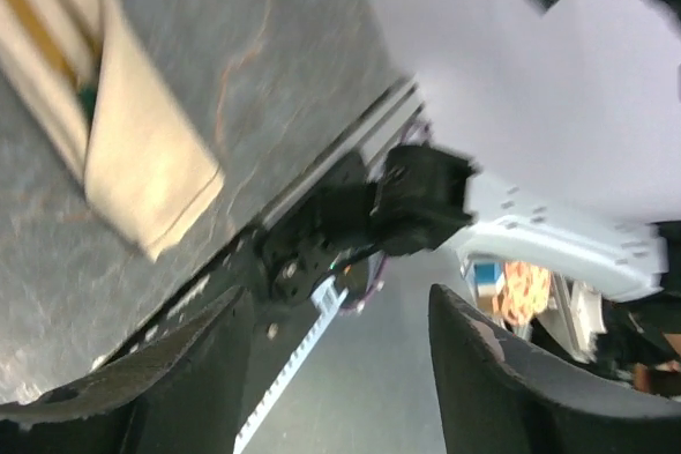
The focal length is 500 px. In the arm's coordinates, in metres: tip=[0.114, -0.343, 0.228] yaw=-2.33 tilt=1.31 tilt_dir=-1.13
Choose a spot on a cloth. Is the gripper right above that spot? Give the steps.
Cloth: pixel (39, 2)
Where the gripper would land: (25, 325)
Gap right in the picture ≈ -0.027 m (measured parallel to the ground, though from here the point appears right of the landing spot)
Gap up in the picture ≈ 0.175 m
Picture right, in the arm's axes = (cos(yaw), sin(yaw)) = (cos(-2.33), sin(-2.33)) = (-0.688, -0.725)
Picture up, in the arm's axes = (-sin(yaw), cos(yaw)) = (0.725, -0.688)
Move = gap right * picture right + gap up * picture up = -0.027 * (-0.688, -0.725) + 0.175 * (0.725, -0.688) = (0.145, -0.101) m
Goal = tip + move = (0.114, -0.343) + (0.145, -0.101) = (0.259, -0.444) m
Distance to move = sqrt(0.145^2 + (-0.101)^2) = 0.177 m
Lined up (within 0.02 m)? 0.177 >= 0.02, so no
